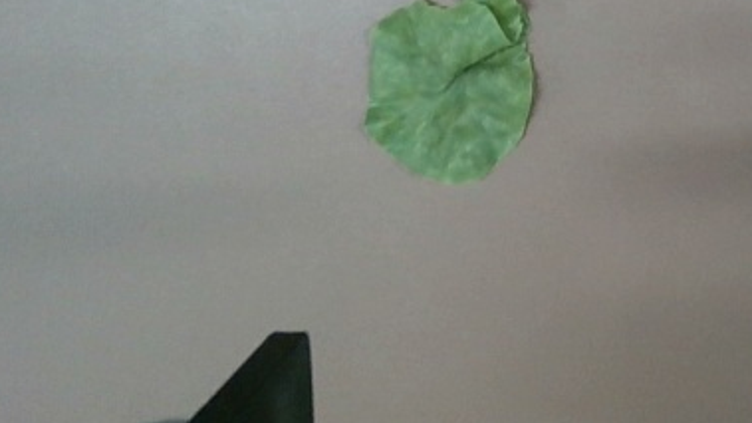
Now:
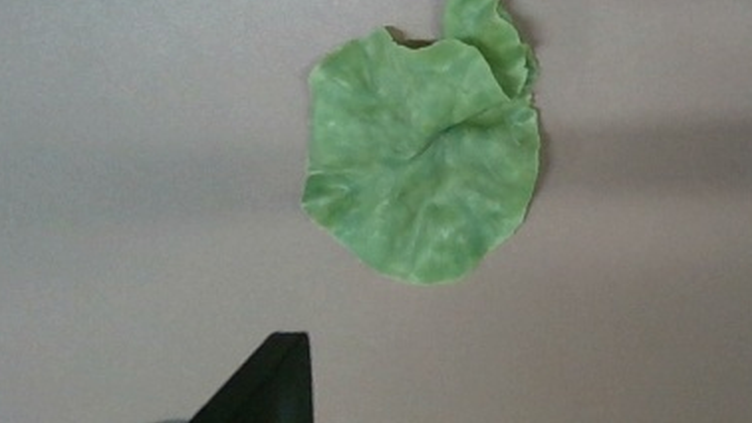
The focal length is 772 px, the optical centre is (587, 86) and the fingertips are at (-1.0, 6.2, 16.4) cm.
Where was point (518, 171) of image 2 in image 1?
[518, 96]
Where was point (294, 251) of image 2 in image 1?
[358, 164]
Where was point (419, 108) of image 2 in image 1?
[447, 51]
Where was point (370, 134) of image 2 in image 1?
[412, 73]
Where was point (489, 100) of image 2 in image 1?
[496, 44]
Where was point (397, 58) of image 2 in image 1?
[432, 17]
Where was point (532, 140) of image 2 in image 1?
[527, 74]
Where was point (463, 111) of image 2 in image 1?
[478, 53]
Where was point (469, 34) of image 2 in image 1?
out of view
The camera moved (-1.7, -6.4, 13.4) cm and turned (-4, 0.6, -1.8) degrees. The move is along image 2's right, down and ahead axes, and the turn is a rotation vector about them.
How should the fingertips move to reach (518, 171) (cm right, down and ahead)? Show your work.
Same point in image 1: (518, 96)
Lens distortion: small
Corrected for the turn = (518, 96) rotated by (4, -0.6, 1.8) degrees = (510, 40)
Parallax in y = 40 − 171 = -131 px
Pixels from centre = 40 − 86 = -46 px
Depth = (focal length × move down − pixels from centre × move ahead) ÷ parallax = (772 × (-6.4) − (-46) × 13.4) ÷ (-131) = (-4940.8 − (-616.4)) ÷ (-131) = -4324.4 ÷ (-131) = 33.0 cm
Right of the camera = (x − centre x) × depth ÷ focal length = (518 − 587) × 33.0 ÷ 772 = -2.9 cm
Down from the camera = (y − centre y) × depth ÷ focal length = (171 − 86) × 33.0 ÷ 772 = 3.6 cm
From the fingertips = (right, down, depth) − fingertips = (-2.9, 3.6, 33.0) − (-1.0, 6.2, 16.4) = (-1.9, -2.6, 16.6) cm
If I closed now, would that point be between the fingertips? no
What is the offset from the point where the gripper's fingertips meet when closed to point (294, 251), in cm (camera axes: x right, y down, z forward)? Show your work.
Same point in image 1: (358, 164)
Lens distortion: small
Corrected for the turn = (358, 164) rotated by (4, -0.6, 1.8) degrees = (349, 103)
Parallax in y = 103 − 251 = -148 px
Pixels from centre = 103 − 86 = 17 px
Depth = (focal length × move down − pixels from centre × move ahead) ÷ parallax = (772 × (-6.4) − 17 × 13.4) ÷ (-148) = (-4940.8 − 227.8) ÷ (-148) = -5168.6 ÷ (-148) = 34.9 cm
Right of the camera = (x − centre x) × depth ÷ focal length = (294 − 587) × 34.9 ÷ 772 = -13.2 cm
Down from the camera = (y − centre y) × depth ÷ focal length = (251 − 86) × 34.9 ÷ 772 = 7.5 cm
From the fingertips = (right, down, depth) − fingertips = (-13.2, 7.5, 34.9) − (-1.0, 6.2, 16.4) = (-12.2, 1.3, 18.5) cm
If I closed now, would that point be between the fingertips? no
